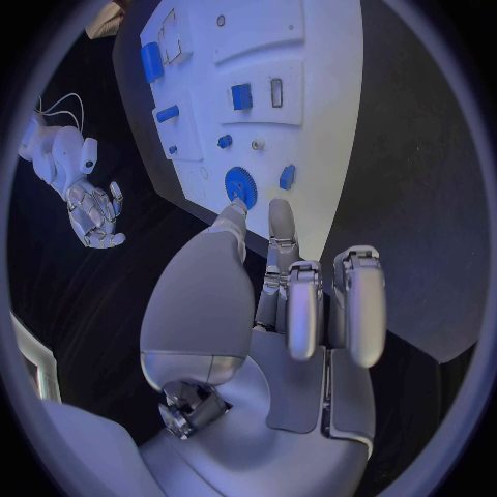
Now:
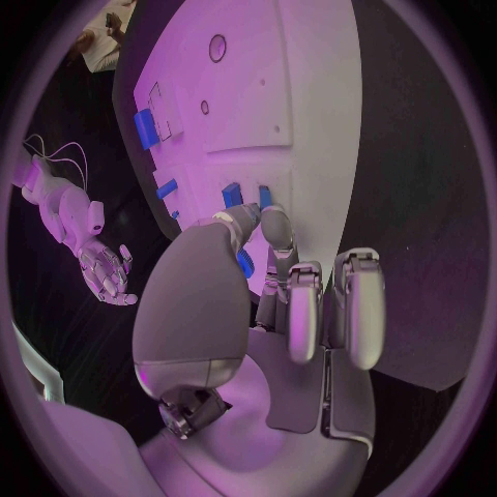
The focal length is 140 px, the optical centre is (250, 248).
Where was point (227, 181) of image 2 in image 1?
[237, 83]
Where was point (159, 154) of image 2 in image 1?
[162, 85]
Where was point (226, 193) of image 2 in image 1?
[236, 86]
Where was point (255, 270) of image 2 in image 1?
[258, 197]
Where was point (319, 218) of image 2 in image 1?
[333, 111]
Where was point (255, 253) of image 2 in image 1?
[260, 171]
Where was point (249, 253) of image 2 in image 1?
[252, 174]
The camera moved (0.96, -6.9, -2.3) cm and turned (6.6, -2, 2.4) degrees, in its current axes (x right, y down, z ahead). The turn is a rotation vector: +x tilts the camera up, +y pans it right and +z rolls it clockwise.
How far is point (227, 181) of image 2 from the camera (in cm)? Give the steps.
Match in image 1: (237, 83)
Lens distortion: too large to triangulate
Depth ≈ 15.5 cm
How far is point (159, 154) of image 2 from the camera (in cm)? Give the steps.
Match in image 1: (162, 85)
Lens distortion: too large to triangulate
Depth ≈ 23.0 cm
